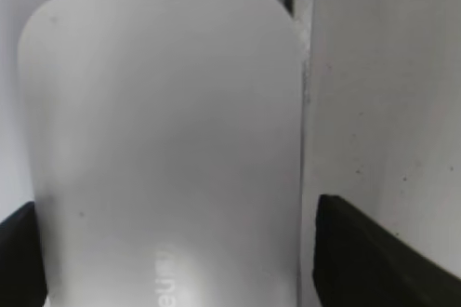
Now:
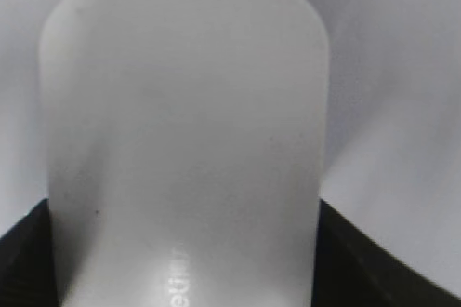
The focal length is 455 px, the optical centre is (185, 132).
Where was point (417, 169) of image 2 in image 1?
out of view
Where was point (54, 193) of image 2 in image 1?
moved
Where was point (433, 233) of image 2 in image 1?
out of view
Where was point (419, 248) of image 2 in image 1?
out of view
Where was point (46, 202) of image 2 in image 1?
on the gripper
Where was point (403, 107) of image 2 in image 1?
out of view
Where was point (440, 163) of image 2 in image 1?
out of view
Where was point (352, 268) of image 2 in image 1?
on the gripper
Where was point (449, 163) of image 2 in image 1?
out of view
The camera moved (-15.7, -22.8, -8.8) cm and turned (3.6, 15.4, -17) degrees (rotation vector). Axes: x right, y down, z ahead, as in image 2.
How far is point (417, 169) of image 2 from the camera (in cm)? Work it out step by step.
Match in image 1: out of view, so can't triangulate
Estimated depth ≈ 14.7 cm
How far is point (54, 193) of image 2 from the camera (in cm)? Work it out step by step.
Match in image 1: it moved, so can't triangulate
Estimated depth ≈ 10.4 cm
